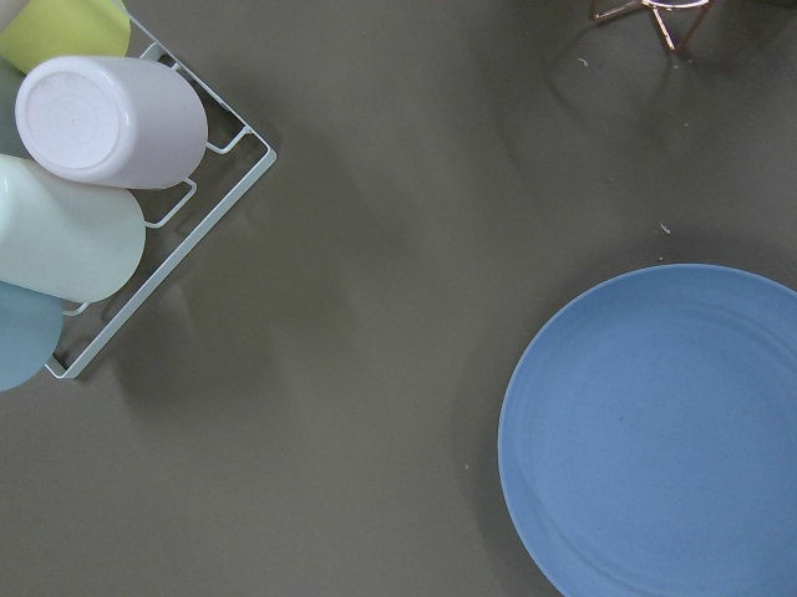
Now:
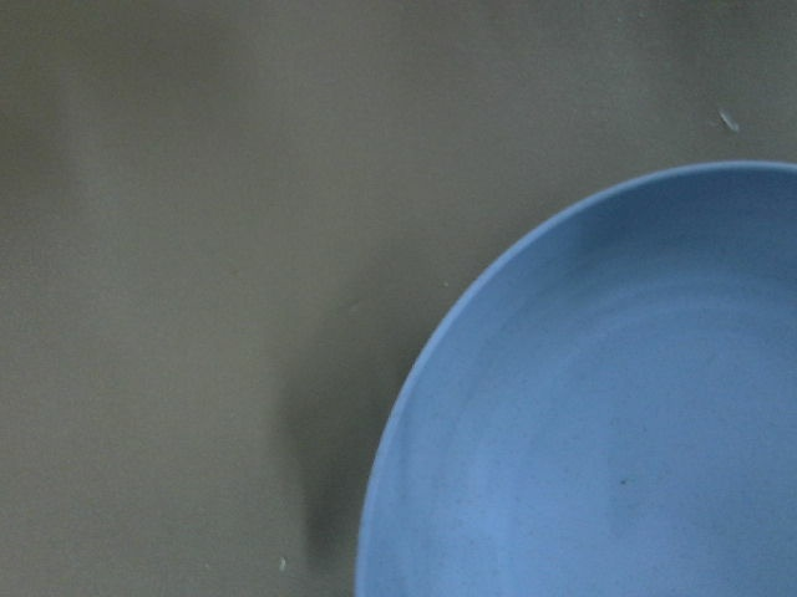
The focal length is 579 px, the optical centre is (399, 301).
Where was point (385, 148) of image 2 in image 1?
[487, 272]
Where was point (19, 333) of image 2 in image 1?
[341, 377]
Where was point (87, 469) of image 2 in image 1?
[378, 432]
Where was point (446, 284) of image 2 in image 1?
[525, 333]
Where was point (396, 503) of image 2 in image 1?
[512, 435]
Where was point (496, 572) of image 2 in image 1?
[563, 464]
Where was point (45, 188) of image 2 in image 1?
[340, 313]
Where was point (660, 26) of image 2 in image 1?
[623, 183]
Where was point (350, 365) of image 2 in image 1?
[484, 376]
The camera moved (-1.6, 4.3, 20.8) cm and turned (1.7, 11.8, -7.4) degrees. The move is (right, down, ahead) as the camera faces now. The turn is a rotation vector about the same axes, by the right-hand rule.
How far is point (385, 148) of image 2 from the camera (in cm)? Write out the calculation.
Same point in image 1: (487, 272)
Lens distortion: small
Without the rotation = (487, 272) rotated by (-1.7, -11.8, 7.4) degrees = (369, 293)
Parallax in y = 293 − 148 = 145 px
Pixels from centre = 293 − 301 = -8 px
Depth = (focal length × move down − pixels from centre × move ahead) ÷ parallax = (579 × 4.3 − (-8) × 20.8) ÷ 145 = (2489.7 − (-166.4)) ÷ 145 = 2656.1 ÷ 145 = 18.3 cm
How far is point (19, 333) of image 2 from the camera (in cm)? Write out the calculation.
Same point in image 1: (341, 377)
Lens distortion: small
Without the rotation = (341, 377) rotated by (-1.7, -11.8, 7.4) degrees = (205, 382)
Parallax in x = 205 − 19 = 186 px
Pixels from centre = 205 − 399 = -194 px
Depth = (focal length × move right − pixels from centre × move ahead) ÷ parallax = (579 × (-1.6) − (-194) × 20.8) ÷ 186 = (-926.4 − (-4035.2)) ÷ 186 = 3108.8 ÷ 186 = 16.7 cm
